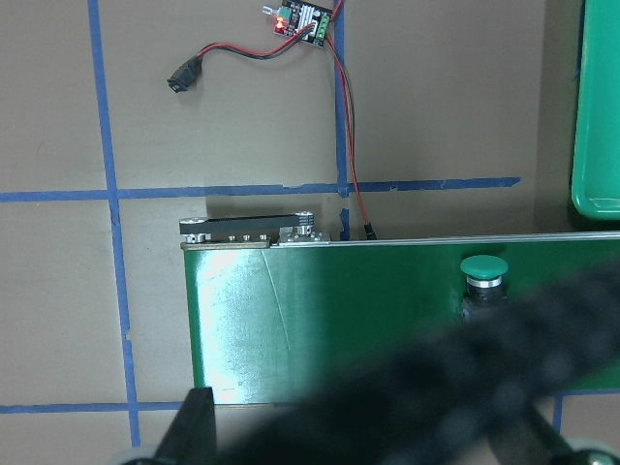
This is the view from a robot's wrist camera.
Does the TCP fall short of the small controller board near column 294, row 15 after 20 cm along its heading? Yes.
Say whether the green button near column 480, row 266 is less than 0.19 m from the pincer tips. No.
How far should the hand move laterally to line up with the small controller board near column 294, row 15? 0.033 m left.
